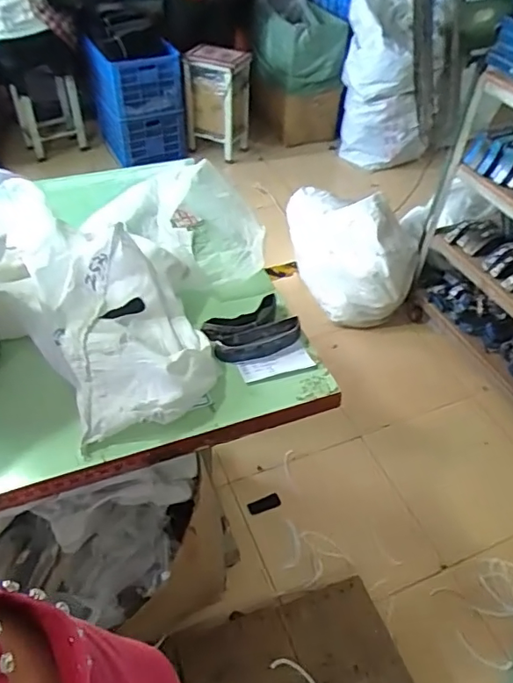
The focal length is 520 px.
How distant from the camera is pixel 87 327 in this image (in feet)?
3.220

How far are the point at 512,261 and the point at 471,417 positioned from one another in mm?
582

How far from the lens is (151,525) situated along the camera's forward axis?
3.397ft

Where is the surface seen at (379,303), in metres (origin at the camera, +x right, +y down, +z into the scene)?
(0.513, -0.159, 2.168)

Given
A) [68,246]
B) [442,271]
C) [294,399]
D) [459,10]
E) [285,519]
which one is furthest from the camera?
[442,271]

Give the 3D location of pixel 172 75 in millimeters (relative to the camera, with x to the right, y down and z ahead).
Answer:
(-383, -1217, 2381)

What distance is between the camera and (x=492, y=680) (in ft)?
4.427

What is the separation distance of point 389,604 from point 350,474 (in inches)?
16.07

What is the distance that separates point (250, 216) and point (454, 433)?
118.5cm

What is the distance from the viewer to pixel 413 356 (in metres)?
2.093

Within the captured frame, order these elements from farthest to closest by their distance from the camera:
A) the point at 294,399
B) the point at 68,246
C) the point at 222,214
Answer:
the point at 222,214
the point at 68,246
the point at 294,399

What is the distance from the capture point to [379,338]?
2.180 metres

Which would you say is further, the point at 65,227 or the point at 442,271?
the point at 442,271

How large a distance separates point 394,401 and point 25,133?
2143 mm

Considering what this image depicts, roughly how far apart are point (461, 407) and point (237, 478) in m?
0.893

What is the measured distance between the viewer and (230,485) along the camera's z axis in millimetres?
1690

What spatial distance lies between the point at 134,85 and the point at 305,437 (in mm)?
1691

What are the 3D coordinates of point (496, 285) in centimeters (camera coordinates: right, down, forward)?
(83.6, -19.4, 181.5)

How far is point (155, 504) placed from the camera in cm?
103.3

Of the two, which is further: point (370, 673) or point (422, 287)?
point (422, 287)

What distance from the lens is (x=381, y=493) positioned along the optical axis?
68.05 inches

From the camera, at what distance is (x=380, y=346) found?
2151 mm

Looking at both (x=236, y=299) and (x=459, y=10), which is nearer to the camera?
(x=236, y=299)
